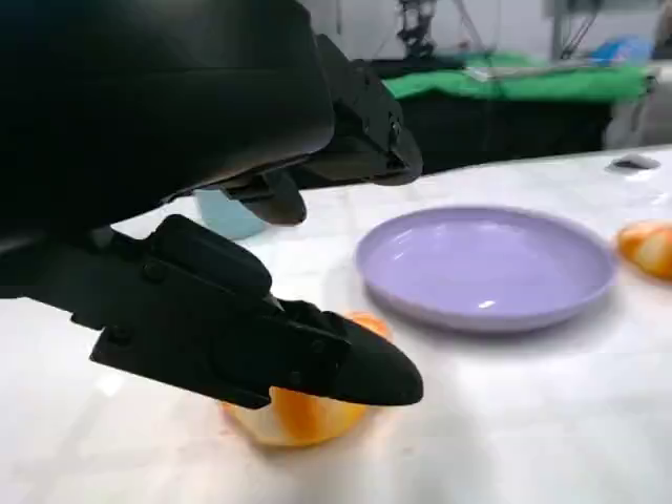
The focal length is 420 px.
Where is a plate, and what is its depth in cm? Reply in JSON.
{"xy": [484, 270], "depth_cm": 35.3}
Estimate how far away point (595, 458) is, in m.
0.19
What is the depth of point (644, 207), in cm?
45.0
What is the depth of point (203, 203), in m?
0.43
